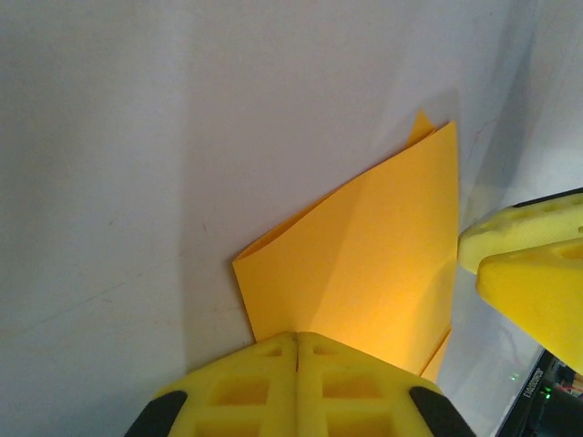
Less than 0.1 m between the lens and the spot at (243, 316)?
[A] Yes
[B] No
[A] Yes
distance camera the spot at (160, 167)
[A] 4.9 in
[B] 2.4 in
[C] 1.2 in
[B] 2.4 in
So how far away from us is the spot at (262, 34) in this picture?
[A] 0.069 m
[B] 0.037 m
[A] 0.069 m
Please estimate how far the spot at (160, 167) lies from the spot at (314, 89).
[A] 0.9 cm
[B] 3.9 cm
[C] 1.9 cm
[B] 3.9 cm
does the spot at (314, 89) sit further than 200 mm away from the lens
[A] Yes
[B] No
[B] No
